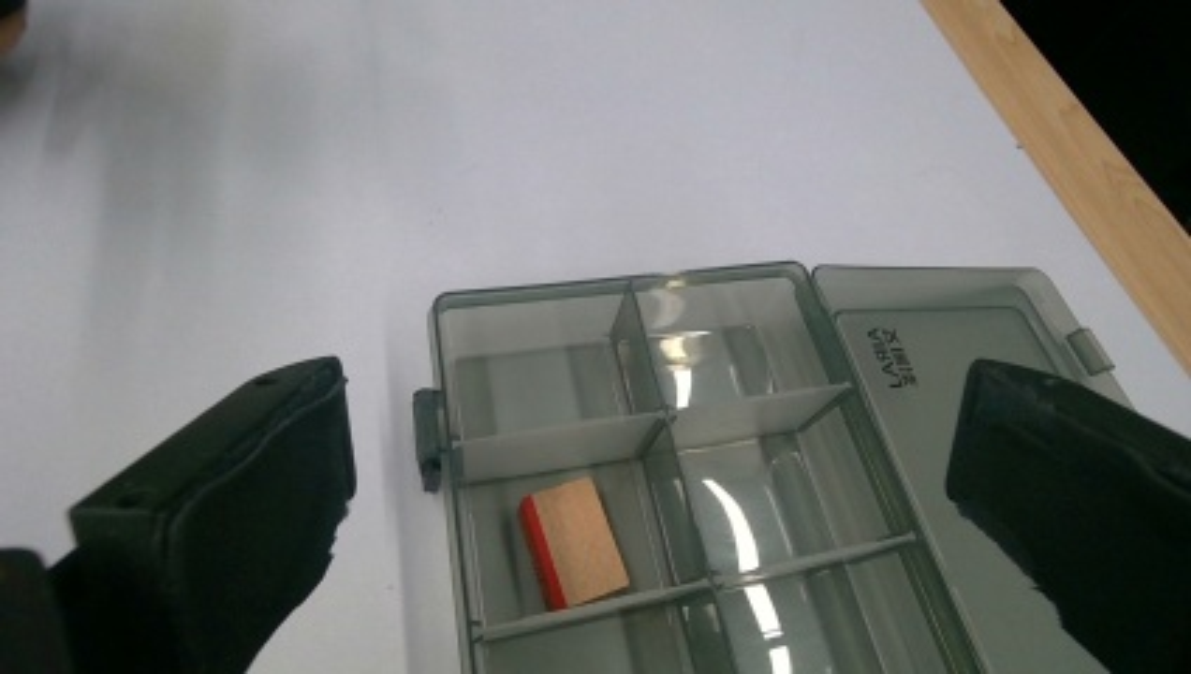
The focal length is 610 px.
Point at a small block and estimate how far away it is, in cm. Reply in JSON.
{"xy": [577, 540], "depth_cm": 18.8}
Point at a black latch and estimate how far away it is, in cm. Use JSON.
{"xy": [428, 436], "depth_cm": 17.8}
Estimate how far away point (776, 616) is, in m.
0.199
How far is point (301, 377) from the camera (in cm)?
7.9
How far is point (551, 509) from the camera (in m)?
0.190
